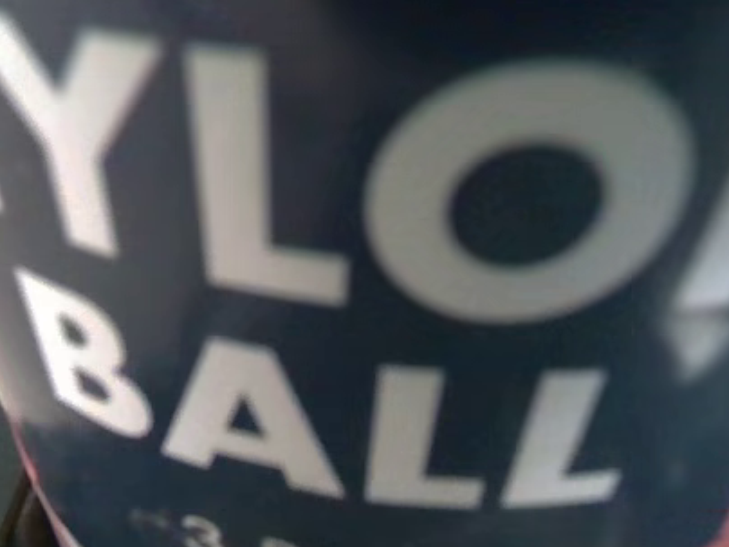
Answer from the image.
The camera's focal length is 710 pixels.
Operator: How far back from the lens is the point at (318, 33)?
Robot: 1.3 inches
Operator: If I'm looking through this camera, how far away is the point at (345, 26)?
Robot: 1.3 inches
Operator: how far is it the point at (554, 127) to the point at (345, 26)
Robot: 0.4 inches
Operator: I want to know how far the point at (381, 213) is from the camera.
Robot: 1.5 inches
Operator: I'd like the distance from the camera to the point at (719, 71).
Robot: 1.4 inches
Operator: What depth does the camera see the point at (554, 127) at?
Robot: 1.4 inches
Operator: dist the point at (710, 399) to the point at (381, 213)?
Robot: 1.0 inches
